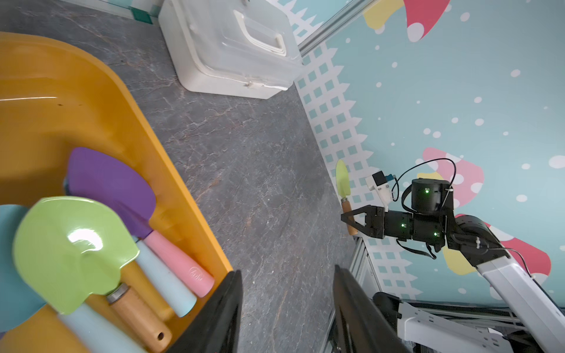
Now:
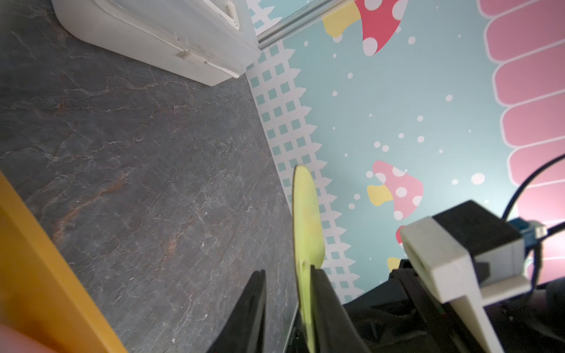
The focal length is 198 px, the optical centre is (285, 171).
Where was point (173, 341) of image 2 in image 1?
[253, 282]
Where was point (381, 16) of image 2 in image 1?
[427, 0]
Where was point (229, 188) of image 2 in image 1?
[284, 180]
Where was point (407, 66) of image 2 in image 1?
[459, 46]
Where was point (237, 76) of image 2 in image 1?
[286, 89]
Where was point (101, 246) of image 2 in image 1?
[212, 218]
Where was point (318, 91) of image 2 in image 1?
[361, 84]
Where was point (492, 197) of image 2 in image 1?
out of view
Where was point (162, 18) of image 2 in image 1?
[236, 67]
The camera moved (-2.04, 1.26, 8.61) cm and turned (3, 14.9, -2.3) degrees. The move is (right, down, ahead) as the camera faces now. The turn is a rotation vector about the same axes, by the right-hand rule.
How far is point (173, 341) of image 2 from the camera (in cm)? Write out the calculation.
Same point in image 1: (253, 282)
Lens distortion: small, but non-square pixels can throw off triangulation
Depth by eye ≈ 24.3 cm
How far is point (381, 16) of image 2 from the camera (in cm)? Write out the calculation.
Same point in image 1: (427, 0)
Lens distortion: small, but non-square pixels can throw off triangulation
Depth by eye ≈ 55.4 cm
